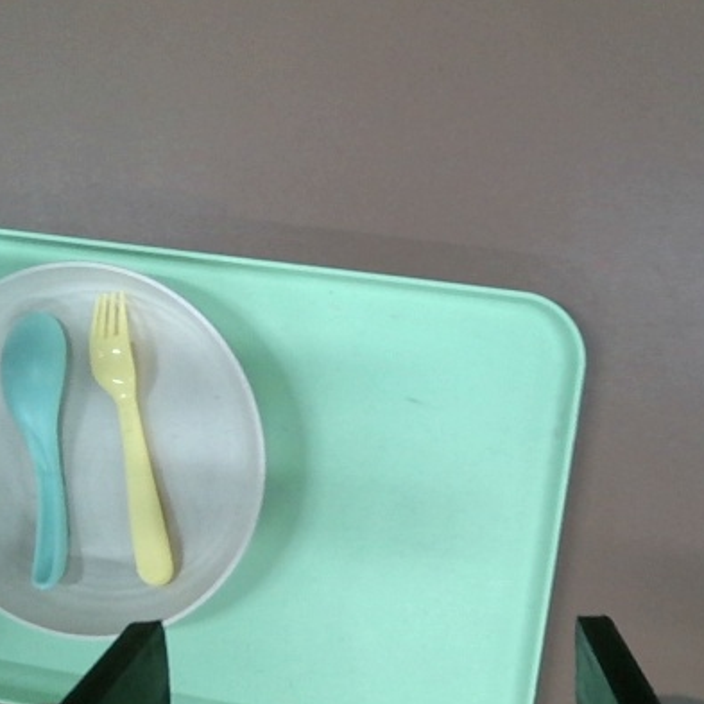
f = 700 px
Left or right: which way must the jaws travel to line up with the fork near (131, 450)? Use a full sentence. To bring the tool in line with the fork near (131, 450), nudge it left.
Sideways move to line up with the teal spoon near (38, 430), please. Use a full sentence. To be in line with the teal spoon near (38, 430), the fingertips should slide 0.188 meters left.
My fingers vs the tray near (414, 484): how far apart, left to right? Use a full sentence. Measured left/right from the fingertips, the tray near (414, 484) sits 0.011 meters right.
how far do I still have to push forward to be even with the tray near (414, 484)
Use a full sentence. Projected onto the approach axis, the distance from the fingertips to the tray near (414, 484) comes to 0.199 meters.
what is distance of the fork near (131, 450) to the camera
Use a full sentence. The camera is separated from the fork near (131, 450) by 0.367 meters.
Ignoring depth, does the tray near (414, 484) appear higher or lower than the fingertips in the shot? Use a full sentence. The tray near (414, 484) is higher in the shot.
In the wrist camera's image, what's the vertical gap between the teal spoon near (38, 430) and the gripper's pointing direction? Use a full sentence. Viewed through the wrist-mounted camera, the teal spoon near (38, 430) is displaced vertically from the gripper's boresight by 0.009 meters up.
